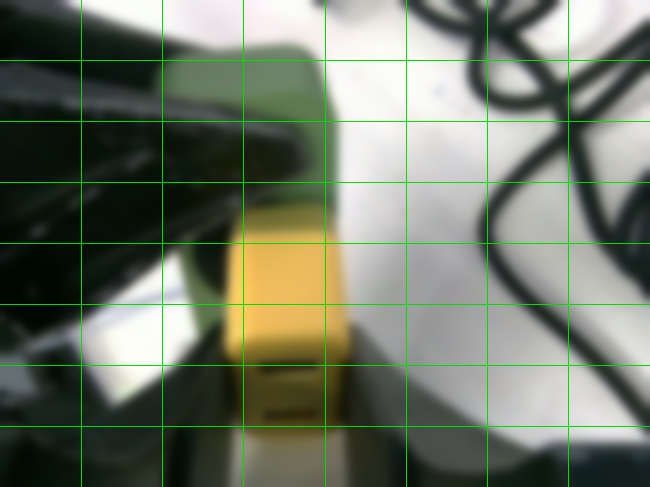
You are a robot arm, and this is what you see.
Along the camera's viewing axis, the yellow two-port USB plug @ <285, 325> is 12 centimeters out.
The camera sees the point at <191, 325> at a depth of 41 centimeters.
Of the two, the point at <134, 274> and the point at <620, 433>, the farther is the point at <620, 433>.
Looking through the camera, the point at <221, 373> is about 11 centimeters away.
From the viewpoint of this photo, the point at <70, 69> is 14 centimeters away.
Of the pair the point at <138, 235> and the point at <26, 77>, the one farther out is the point at <138, 235>.
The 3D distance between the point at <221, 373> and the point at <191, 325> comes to 31 centimeters.
